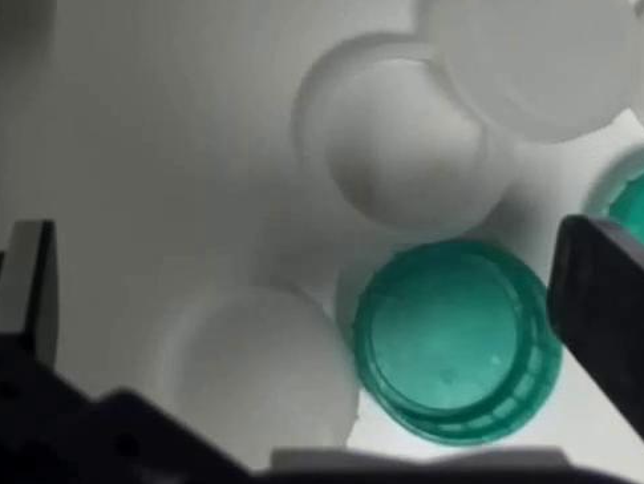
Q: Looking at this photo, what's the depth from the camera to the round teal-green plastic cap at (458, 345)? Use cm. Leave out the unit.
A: 20.1
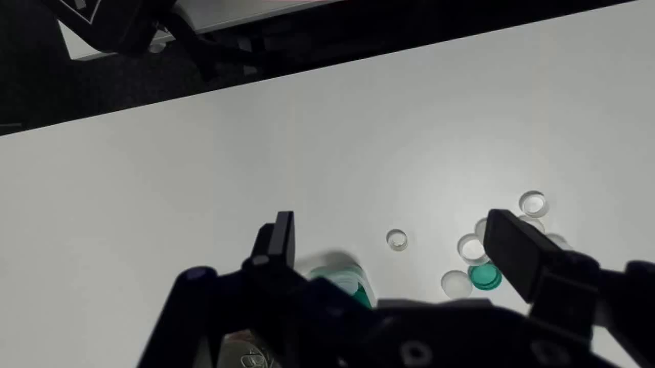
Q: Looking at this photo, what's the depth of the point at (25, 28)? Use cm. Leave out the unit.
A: 132.4
